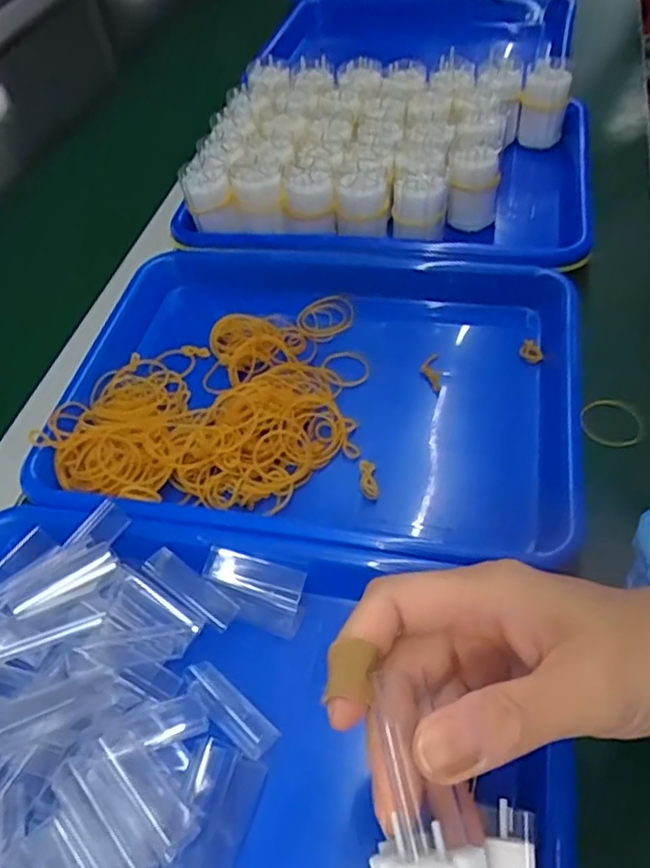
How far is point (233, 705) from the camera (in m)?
0.312
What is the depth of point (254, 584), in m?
0.346
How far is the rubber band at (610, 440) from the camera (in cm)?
41.8
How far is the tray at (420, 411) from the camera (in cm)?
44.7
